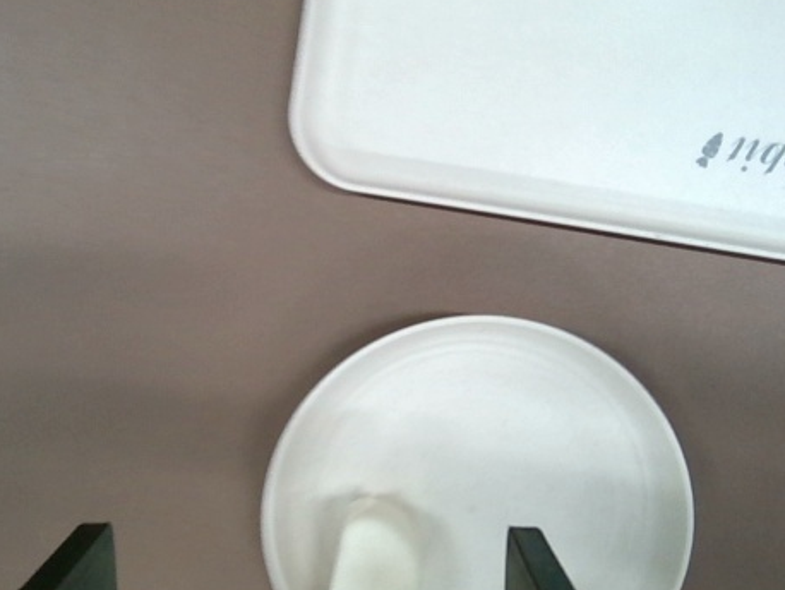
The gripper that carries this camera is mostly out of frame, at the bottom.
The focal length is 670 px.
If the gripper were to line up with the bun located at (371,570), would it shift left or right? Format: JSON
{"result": "right"}
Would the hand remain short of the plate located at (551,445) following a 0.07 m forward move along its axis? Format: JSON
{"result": true}
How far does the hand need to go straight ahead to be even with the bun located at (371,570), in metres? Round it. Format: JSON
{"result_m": 0.14}
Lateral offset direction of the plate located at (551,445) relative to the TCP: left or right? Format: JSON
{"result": "right"}
